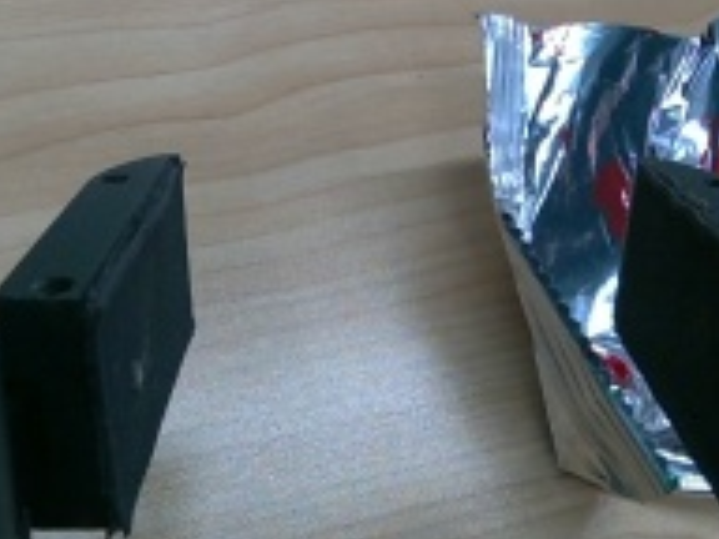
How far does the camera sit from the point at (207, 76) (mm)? Approximately 176 millimeters
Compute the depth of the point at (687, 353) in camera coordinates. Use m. Approximately 0.092 meters
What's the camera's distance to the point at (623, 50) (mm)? Approximately 155 millimeters
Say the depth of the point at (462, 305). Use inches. Approximately 6.3 inches
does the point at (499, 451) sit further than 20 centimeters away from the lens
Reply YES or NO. NO
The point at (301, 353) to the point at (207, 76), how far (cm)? Approximately 6.8 centimeters
